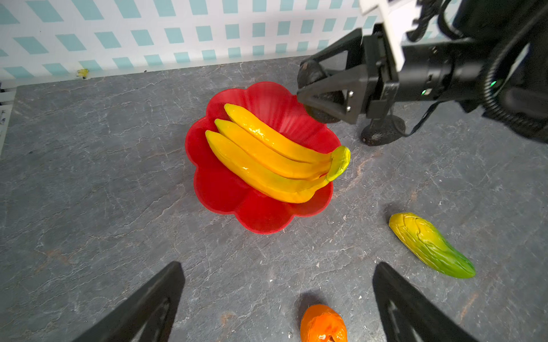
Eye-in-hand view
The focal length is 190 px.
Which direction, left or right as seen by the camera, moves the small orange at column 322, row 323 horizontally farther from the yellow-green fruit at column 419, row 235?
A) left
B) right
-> A
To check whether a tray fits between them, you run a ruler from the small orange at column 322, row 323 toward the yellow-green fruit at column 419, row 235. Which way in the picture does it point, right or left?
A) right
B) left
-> A
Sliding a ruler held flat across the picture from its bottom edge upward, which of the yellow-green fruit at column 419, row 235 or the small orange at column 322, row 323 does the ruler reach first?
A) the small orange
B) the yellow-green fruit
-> A
